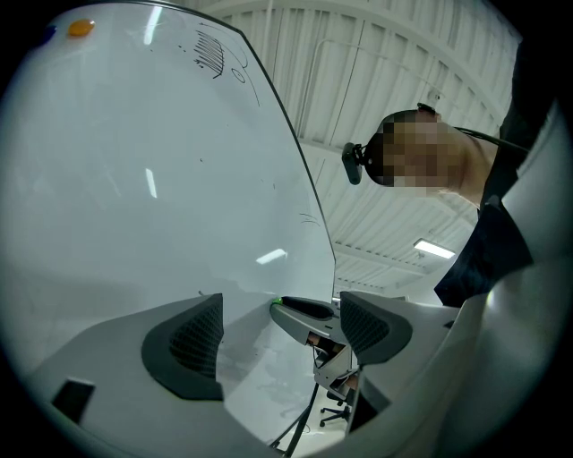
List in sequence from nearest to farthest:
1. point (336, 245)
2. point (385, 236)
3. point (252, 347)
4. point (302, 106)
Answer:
1. point (252, 347)
2. point (302, 106)
3. point (385, 236)
4. point (336, 245)

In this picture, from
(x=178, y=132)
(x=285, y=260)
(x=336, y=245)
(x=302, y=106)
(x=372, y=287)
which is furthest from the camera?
(x=372, y=287)

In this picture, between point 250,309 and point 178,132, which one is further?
point 250,309

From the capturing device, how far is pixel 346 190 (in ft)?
5.914

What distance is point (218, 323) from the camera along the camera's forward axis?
0.070 metres

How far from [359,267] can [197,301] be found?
3.869m

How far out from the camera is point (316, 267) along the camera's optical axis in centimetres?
48.6

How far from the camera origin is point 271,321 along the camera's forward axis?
8.35 inches

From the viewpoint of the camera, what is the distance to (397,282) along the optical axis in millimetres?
3374

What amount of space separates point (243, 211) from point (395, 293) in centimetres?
534.0

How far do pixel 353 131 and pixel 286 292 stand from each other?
5.612 ft

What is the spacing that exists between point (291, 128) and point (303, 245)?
14.97 inches

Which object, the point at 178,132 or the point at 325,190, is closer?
the point at 178,132

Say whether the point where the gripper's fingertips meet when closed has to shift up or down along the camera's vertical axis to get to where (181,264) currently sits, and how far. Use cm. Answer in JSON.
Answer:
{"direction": "up", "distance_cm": 2.0}

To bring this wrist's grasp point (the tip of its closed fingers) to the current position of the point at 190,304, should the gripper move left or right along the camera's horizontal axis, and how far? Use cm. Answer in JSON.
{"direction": "left", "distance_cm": 5.7}

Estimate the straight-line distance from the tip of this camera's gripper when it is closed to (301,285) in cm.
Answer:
25.6

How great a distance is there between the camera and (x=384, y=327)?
0.042 metres

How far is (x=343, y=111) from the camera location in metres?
1.090

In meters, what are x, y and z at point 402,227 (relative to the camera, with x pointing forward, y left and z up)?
(1.956, -2.062, 0.012)

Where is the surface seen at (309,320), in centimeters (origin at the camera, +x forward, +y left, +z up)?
(16.9, -3.4, -13.2)

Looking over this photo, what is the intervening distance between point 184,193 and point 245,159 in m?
0.116

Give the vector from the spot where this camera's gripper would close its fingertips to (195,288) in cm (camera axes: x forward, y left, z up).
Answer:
(0.2, 9.6, -0.6)

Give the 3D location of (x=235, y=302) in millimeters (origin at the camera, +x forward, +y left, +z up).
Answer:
(153, 63, -95)

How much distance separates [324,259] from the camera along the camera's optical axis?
615 millimetres

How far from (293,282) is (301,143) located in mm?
1483

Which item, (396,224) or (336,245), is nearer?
(396,224)

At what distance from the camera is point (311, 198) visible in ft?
1.633
